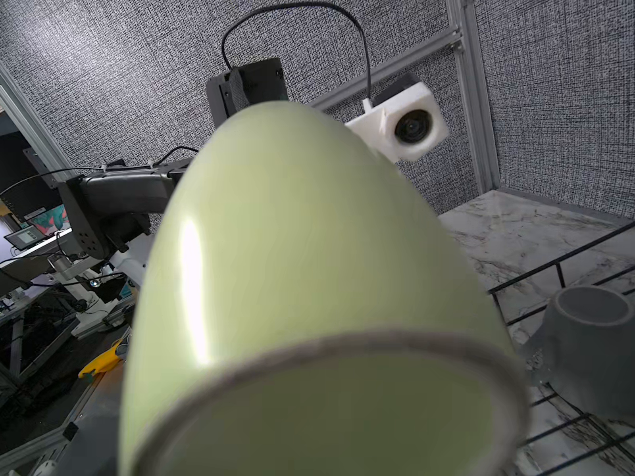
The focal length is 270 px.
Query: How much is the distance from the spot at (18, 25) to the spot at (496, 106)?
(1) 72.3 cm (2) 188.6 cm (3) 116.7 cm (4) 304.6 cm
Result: 3
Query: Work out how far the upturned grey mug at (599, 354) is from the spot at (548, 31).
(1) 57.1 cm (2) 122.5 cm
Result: 1
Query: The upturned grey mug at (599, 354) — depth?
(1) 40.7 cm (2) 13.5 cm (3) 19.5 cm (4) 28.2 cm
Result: 4
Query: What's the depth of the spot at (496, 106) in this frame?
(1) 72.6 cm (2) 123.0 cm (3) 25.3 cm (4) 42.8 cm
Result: 1
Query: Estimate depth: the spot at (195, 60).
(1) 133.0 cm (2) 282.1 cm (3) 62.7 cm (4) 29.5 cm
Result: 3
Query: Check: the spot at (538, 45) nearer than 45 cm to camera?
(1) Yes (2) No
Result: 2
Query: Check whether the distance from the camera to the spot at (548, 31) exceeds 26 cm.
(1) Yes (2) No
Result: 1
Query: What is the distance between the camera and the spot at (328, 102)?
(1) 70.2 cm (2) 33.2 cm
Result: 1
